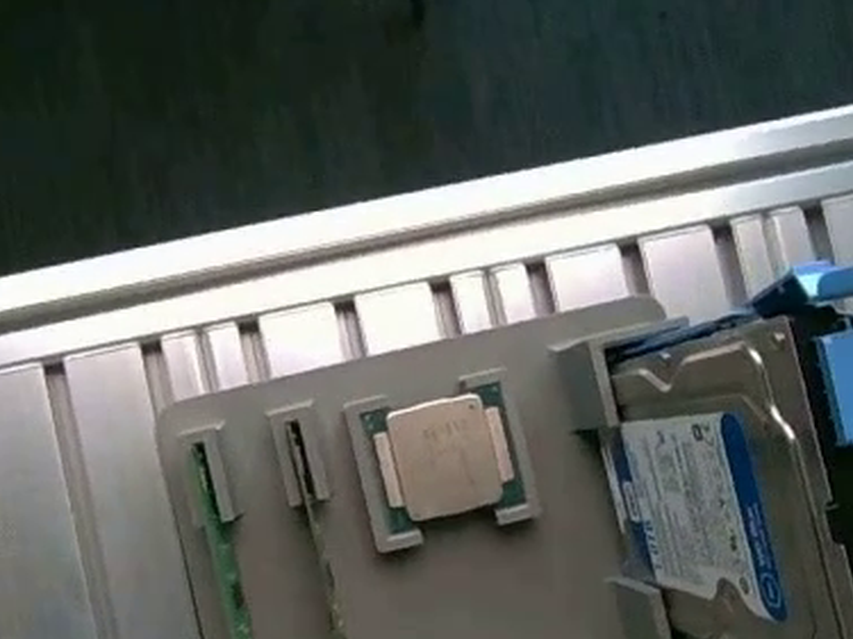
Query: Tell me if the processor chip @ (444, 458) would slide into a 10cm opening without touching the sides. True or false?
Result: true
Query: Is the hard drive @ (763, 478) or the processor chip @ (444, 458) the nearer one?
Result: The hard drive is the nearer one.
